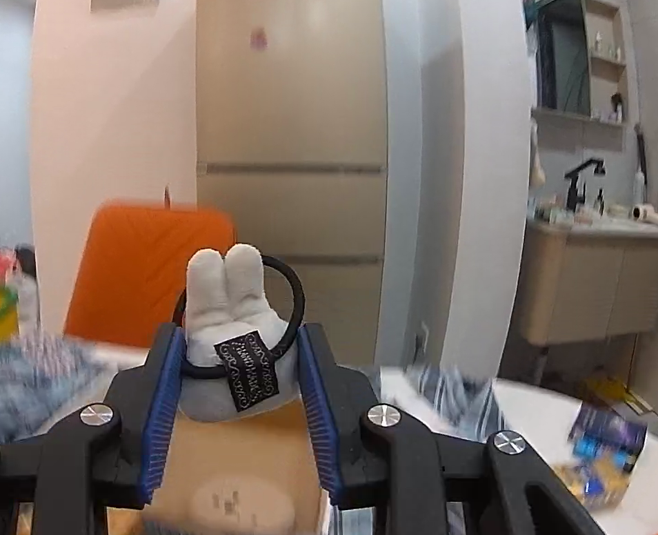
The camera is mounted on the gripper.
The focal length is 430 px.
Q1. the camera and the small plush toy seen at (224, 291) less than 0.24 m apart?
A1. yep

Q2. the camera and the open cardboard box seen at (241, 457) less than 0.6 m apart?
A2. yep

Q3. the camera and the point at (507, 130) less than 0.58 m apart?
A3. nope

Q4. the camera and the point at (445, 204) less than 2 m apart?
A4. yep

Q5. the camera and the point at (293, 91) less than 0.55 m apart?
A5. nope

